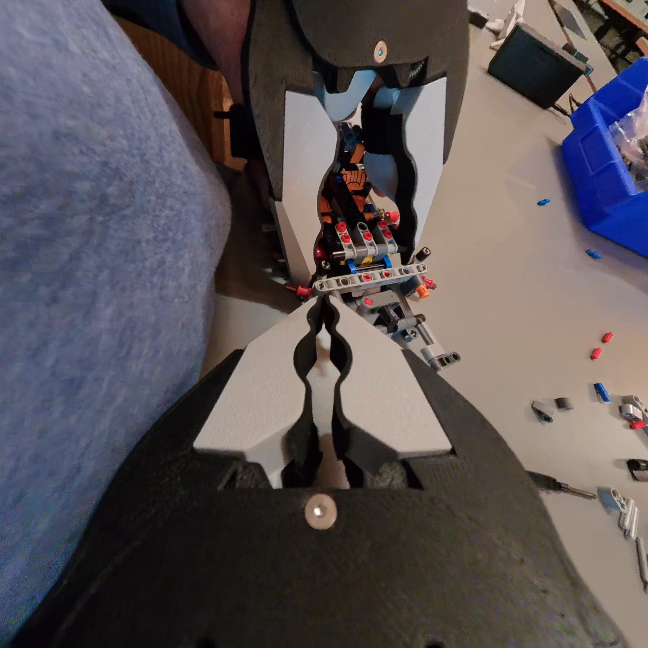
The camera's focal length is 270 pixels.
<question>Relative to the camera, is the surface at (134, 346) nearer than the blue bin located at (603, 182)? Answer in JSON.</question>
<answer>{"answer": true}</answer>
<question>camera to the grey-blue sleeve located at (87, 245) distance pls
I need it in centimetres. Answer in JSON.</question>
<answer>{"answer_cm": 5.7}</answer>
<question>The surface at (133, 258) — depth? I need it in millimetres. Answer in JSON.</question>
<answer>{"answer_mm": 68}</answer>
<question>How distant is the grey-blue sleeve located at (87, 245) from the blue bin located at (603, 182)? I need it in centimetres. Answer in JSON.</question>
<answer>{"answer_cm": 48.8}</answer>
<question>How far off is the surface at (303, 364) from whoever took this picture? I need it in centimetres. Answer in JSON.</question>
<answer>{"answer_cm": 10.2}</answer>
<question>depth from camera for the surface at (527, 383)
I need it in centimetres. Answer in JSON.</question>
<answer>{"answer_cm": 21.2}</answer>
